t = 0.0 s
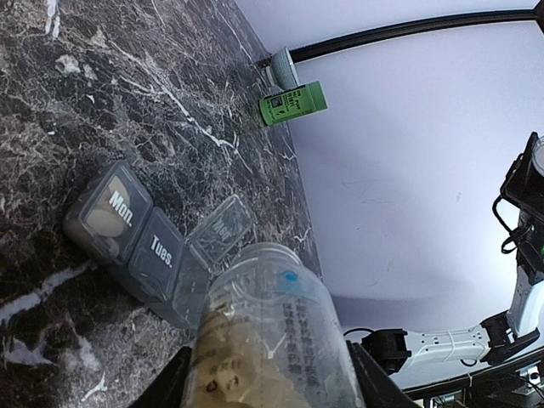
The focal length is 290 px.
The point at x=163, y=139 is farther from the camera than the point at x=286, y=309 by 10.8 cm.
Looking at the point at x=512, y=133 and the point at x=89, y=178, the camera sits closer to the point at x=89, y=178.
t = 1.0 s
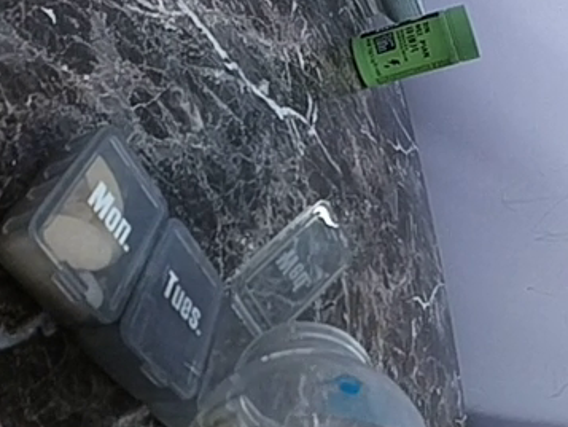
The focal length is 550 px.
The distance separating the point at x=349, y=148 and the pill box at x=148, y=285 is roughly 27.9 cm.
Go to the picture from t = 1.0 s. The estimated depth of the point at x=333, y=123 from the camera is 36.3 cm.
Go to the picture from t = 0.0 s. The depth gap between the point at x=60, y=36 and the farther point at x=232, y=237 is 6.5 cm.
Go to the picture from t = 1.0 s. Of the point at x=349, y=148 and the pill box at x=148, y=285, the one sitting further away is the point at x=349, y=148.
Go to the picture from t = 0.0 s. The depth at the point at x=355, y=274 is 71.5 cm.
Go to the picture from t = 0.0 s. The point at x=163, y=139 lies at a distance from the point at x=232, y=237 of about 8.1 cm.
